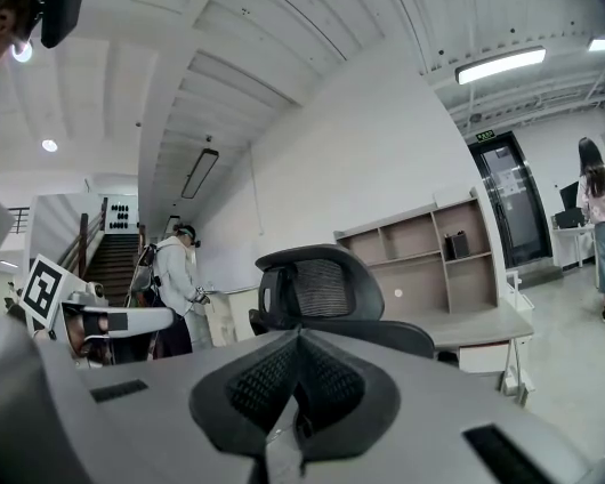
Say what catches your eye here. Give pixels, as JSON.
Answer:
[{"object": "counter", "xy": [478, 329]}, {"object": "person", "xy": [599, 232]}]

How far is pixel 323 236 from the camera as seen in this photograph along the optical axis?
1.449 meters

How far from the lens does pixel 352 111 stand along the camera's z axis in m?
1.227

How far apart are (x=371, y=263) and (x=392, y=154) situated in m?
0.764

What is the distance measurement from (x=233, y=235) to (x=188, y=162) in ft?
4.315

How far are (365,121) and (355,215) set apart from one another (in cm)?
75.3

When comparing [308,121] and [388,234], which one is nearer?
[388,234]

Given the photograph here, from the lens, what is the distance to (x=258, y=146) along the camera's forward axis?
2.071m

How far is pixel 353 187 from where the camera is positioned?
126.6 centimetres

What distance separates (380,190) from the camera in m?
1.129

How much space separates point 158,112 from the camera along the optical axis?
106.9cm

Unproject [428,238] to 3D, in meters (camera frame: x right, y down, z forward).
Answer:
(0.750, -0.027, 0.901)

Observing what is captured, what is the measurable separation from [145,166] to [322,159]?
7.166ft

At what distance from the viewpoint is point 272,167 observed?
6.187 ft

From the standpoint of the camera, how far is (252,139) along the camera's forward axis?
6.988 feet

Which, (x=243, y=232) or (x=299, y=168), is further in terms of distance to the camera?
(x=243, y=232)

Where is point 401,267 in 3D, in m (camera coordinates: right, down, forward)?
(0.634, 0.162, 1.019)
